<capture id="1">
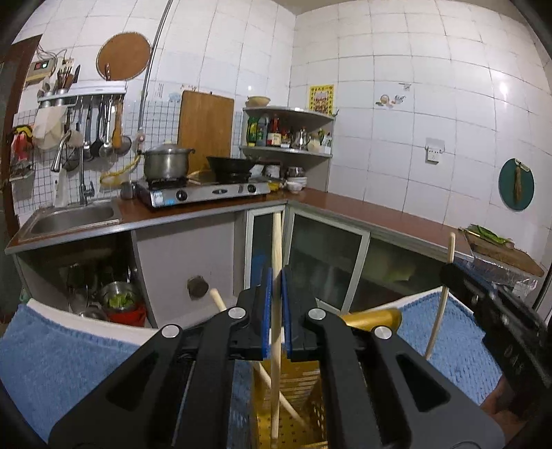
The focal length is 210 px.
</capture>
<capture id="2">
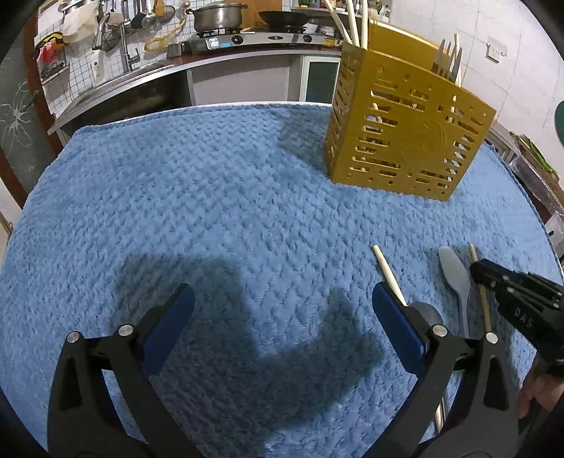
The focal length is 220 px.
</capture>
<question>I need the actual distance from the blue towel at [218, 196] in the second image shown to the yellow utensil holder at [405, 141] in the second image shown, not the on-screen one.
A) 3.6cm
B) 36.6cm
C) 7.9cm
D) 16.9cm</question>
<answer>D)</answer>
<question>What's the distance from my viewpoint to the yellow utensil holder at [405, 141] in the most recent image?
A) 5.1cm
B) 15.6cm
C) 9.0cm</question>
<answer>B)</answer>
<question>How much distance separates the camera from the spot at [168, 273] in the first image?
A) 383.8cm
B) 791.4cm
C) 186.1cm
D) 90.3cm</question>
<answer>D)</answer>
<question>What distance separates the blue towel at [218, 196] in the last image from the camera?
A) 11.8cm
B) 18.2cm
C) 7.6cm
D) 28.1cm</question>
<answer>B)</answer>
